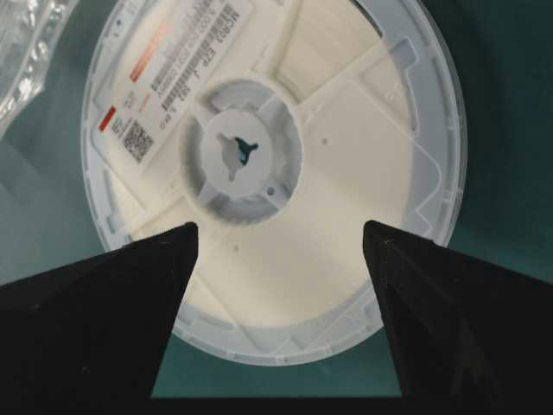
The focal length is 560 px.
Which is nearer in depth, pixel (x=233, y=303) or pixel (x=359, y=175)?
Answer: Pixel (x=359, y=175)
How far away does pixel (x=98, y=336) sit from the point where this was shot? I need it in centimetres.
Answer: 9.9 cm
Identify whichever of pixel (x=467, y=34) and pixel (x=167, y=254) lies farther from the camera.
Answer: Pixel (x=467, y=34)
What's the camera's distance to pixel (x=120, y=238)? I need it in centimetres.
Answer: 26.4 cm
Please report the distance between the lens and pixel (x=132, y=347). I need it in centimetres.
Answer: 12.5 cm
